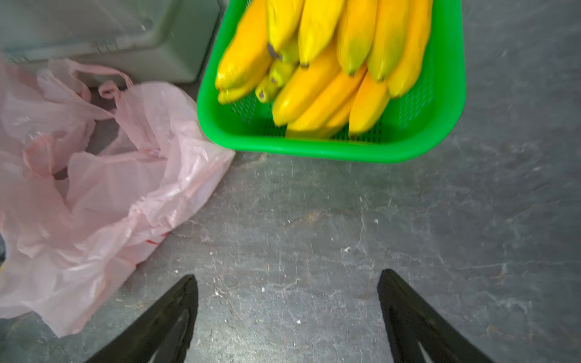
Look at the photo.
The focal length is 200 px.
What's the remaining forward stroke to the plastic bag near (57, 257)? Roughly is fine. Reply in plain English.
=> Roughly 3 inches ahead of the tips.
Which way, and how far, should the hand shift sideways to be centered on the green basket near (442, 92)? Roughly is fine. Reply in plain English.
=> 5 inches right, approximately.
Is the yellow banana near (321, 11) leftwards compared to the claw?
=> No
Along the gripper's pointing direction, would the yellow banana near (321, 11) lie beyond a 9 inches advance?
=> No
How far should you strafe to line up with the plastic bag? Roughly is fine. Reply in plain English.
=> For the plastic bag: 9 inches left.
